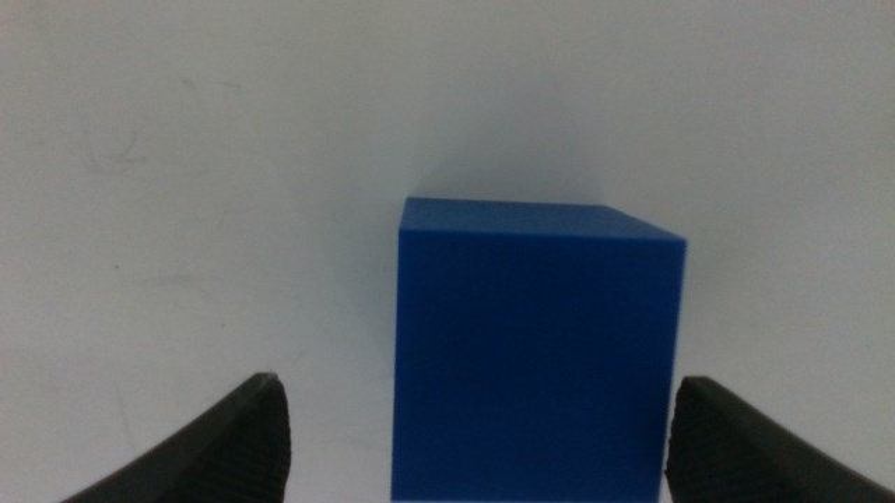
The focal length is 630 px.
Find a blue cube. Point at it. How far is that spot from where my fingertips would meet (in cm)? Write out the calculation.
Where the fingertips would meet: pixel (477, 425), depth ≈ 11.9 cm
Blue cube: pixel (539, 348), depth ≈ 11.4 cm
Ahead = object depth - fingertip depth = 11.4 - 11.9 = -0.5 cm
Right of the fingertips ≈ 1.1 cm
Down from the fingertips ≈ -1.5 cm
Distance = sqrt(ahead^2 + right^2 + down^2) = sqrt((-0.5)^2 + 1.1^2 + (-1.5)^2) = 1.9 cm
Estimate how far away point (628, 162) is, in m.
0.161
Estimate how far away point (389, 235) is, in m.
0.161
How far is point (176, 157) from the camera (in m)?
0.157
